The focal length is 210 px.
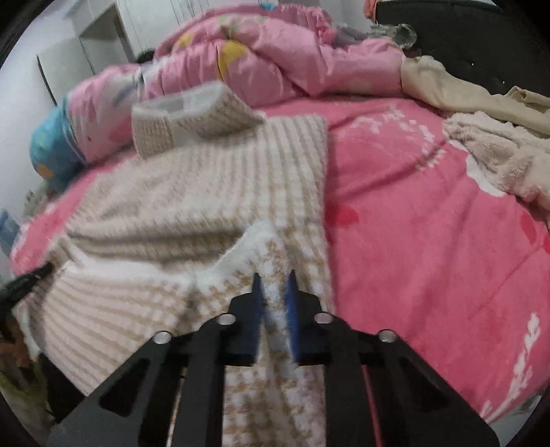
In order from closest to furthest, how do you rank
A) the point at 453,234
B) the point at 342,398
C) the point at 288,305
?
the point at 342,398 → the point at 288,305 → the point at 453,234

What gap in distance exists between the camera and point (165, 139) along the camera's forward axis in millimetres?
290

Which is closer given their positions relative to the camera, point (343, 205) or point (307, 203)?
point (307, 203)

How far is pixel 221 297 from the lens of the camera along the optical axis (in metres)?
0.139

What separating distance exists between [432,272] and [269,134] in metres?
0.220

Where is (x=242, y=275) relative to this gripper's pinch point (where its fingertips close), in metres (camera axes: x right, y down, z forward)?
(-0.020, -0.006, 0.004)

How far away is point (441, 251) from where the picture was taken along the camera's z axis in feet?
0.448

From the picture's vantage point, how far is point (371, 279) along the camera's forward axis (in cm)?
14.4

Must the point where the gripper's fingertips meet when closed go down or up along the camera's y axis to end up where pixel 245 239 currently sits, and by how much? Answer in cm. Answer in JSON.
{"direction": "up", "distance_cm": 2.9}

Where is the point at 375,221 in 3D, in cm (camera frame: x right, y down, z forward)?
(9.3, -0.6, 17.7)

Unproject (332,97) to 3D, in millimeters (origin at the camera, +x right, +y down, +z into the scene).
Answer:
(129, -279, 376)

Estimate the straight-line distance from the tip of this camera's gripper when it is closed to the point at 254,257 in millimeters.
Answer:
22

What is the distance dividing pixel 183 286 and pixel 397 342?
0.140 m

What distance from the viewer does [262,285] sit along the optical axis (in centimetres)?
11.5

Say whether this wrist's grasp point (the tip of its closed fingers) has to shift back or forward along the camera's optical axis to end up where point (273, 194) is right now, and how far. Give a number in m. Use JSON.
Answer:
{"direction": "forward", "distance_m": 0.045}

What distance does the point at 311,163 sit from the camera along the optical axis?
7.63 inches

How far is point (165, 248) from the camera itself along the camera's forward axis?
0.173 metres

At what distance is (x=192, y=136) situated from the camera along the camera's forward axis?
281 millimetres

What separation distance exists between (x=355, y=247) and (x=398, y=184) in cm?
9.9

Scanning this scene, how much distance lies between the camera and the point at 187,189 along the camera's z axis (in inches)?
8.29

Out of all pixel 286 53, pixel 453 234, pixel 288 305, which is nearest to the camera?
pixel 288 305

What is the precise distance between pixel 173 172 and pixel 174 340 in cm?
22.9

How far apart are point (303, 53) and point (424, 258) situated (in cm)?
40.3

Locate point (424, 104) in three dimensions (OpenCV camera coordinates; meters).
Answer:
(0.329, -0.269, 0.311)

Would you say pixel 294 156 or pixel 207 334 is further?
pixel 294 156

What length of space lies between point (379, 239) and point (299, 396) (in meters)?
0.135

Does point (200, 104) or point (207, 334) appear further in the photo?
point (200, 104)
